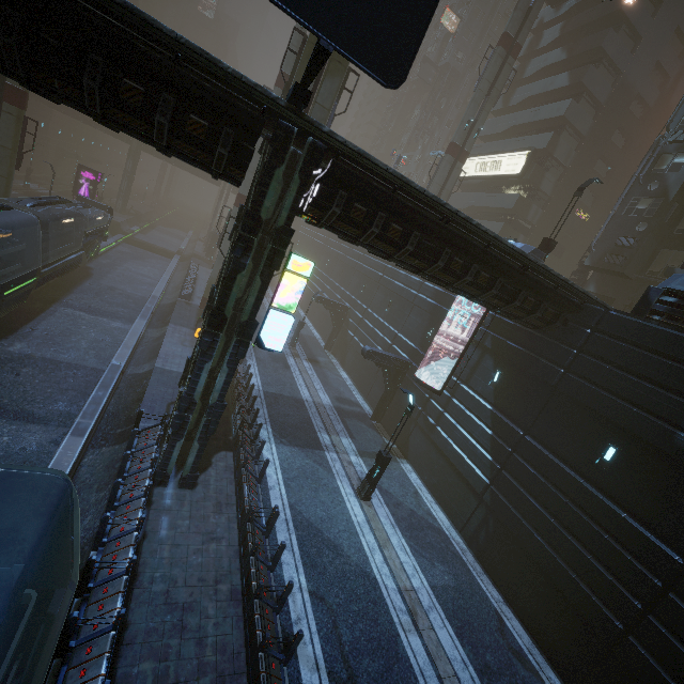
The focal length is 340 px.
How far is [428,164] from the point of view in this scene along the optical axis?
57.6m

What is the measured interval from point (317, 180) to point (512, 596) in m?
17.0

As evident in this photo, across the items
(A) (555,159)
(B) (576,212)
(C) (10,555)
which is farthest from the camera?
(B) (576,212)

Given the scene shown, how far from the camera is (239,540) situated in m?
11.1

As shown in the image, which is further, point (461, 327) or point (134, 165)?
point (134, 165)

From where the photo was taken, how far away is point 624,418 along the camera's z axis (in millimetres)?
11938

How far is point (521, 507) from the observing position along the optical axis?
46.4ft

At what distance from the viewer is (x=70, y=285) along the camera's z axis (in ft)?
83.8

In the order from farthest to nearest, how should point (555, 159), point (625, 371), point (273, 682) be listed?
1. point (555, 159)
2. point (625, 371)
3. point (273, 682)

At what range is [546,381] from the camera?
1467cm

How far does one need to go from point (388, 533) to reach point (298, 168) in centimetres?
1420

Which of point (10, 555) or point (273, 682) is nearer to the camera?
point (10, 555)

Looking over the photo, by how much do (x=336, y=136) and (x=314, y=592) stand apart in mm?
12954

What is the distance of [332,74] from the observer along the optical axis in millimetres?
16719

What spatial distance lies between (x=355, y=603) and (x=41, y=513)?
9382 mm

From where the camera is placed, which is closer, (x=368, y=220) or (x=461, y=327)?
(x=368, y=220)

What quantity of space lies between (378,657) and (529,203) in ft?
127

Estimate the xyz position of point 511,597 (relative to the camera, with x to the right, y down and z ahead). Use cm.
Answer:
(678, 1024, 1368)

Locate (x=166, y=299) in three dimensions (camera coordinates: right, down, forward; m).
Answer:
(-15.85, -3.81, 30.83)

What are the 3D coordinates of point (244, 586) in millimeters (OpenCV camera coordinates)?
(-2788, 6962, 9750)

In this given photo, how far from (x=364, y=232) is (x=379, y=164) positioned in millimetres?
2162

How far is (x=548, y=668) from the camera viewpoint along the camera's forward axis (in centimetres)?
1179

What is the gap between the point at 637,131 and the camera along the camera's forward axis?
117 feet
